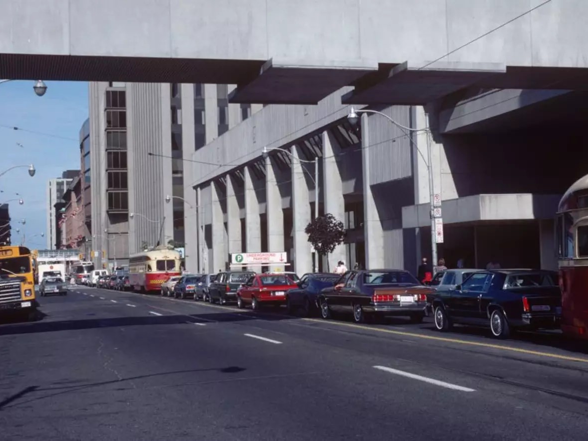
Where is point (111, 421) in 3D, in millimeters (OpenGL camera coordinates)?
(-2038, -2245, -9432)

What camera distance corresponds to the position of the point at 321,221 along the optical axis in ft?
149

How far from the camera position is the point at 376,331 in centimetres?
2062

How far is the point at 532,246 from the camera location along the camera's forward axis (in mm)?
40310

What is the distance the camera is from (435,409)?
9362mm

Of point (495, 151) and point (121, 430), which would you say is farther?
point (495, 151)

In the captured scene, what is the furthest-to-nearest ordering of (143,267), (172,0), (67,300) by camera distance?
(143,267) > (67,300) > (172,0)

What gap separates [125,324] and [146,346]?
827cm

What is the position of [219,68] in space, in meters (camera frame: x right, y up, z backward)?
(-1.75, 3.55, -19.73)

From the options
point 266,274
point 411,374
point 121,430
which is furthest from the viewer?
point 266,274

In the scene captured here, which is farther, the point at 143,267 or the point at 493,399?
the point at 143,267

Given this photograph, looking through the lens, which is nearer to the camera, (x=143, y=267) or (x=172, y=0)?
(x=172, y=0)

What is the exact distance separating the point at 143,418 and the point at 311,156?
49.1 meters

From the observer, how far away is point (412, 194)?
43980 mm

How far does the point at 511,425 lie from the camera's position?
8.35m

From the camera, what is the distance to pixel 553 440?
7.63 meters

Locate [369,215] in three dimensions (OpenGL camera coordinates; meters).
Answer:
(4.16, 0.30, -46.56)

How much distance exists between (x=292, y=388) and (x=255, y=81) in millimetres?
10079

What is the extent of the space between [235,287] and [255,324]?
562 inches

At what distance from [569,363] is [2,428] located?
8506 mm

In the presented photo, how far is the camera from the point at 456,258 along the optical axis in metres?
42.2

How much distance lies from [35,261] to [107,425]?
24.5 metres

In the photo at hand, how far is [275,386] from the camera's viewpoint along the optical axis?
11635 millimetres
